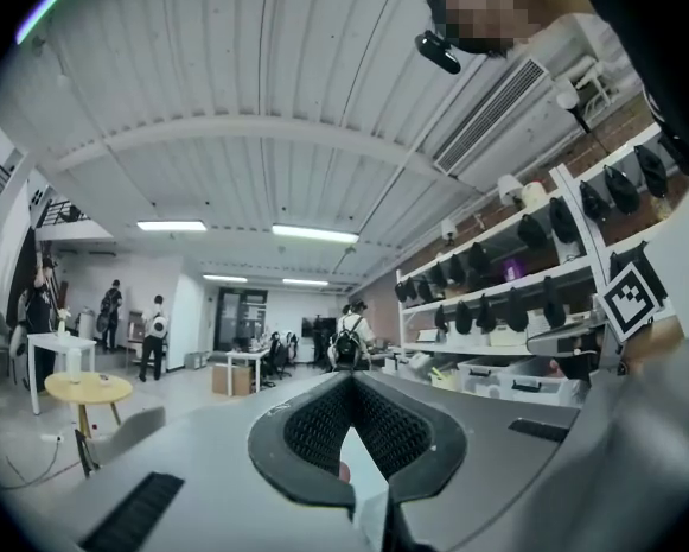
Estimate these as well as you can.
How far do you reckon the spot at pixel (x=244, y=340) is from the spot at pixel (x=214, y=309), in metres?

I'd say 3.37 metres.

Compute the depth of the spot at pixel (x=229, y=175) in camera coordinates. Give it in metres.

Close to 1.83 metres.

What's the depth to the spot at pixel (x=244, y=340), in metres?

Estimated at 3.02 metres.

